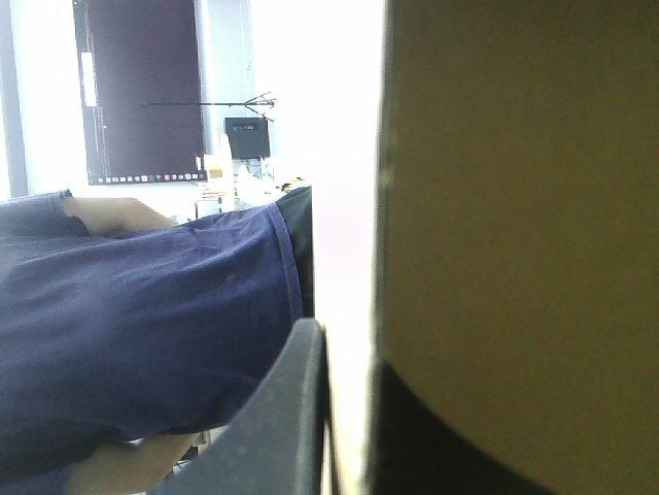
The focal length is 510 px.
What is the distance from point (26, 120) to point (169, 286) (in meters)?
4.325

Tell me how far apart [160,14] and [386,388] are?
4.752 meters

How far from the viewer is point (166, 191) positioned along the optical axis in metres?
4.486

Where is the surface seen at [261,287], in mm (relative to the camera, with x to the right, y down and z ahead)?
(-104, 105, 818)

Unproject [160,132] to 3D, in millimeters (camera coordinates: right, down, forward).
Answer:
(-1421, -770, 4398)

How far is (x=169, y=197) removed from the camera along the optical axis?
449.5cm

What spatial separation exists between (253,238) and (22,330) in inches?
13.83

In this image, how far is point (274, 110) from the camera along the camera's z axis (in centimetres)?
438.6

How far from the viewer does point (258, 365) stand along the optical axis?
80.4 centimetres

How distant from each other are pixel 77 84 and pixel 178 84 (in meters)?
0.829

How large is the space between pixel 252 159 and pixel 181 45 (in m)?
1.108

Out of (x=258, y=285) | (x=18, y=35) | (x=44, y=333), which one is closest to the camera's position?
(x=44, y=333)

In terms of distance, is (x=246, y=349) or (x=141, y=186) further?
(x=141, y=186)

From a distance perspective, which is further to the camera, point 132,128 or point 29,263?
point 132,128

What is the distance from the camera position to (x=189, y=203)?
4.517m

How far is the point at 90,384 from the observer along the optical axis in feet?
2.258

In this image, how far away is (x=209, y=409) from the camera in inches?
30.56

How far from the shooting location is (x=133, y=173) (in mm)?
4425

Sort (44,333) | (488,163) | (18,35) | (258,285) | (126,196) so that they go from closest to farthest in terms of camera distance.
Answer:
(488,163) < (44,333) < (258,285) < (126,196) < (18,35)

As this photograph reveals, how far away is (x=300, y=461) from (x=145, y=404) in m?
0.737

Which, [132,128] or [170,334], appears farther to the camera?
[132,128]

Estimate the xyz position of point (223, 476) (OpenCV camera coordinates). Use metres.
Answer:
(-0.012, 0.031, 0.062)

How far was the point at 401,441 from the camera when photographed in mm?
69
